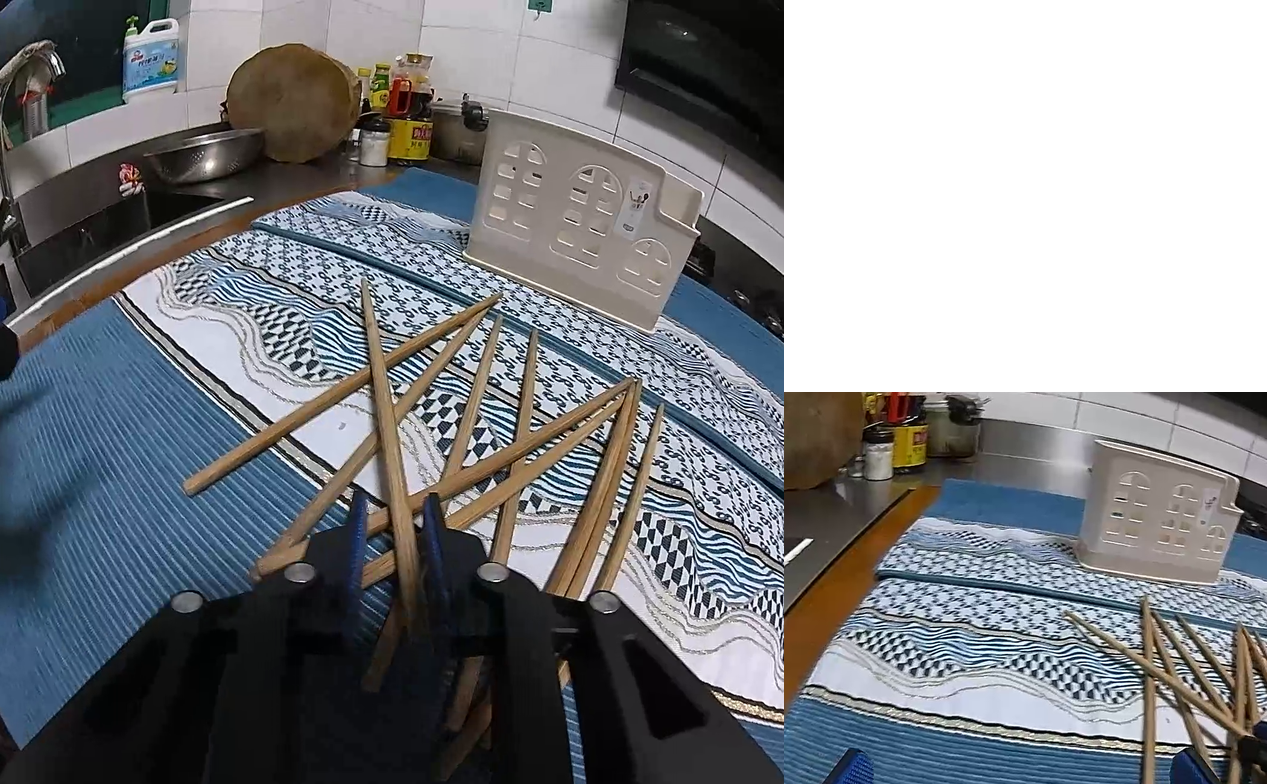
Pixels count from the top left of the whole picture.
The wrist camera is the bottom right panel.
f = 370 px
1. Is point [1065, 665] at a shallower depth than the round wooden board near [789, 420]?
Yes
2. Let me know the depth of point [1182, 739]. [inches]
About 8.8 in
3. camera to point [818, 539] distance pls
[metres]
About 0.463 m
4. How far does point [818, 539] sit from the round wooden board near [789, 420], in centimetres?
About 36.4 cm
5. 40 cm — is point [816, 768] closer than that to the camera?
Yes
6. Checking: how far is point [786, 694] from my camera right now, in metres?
About 0.211 m
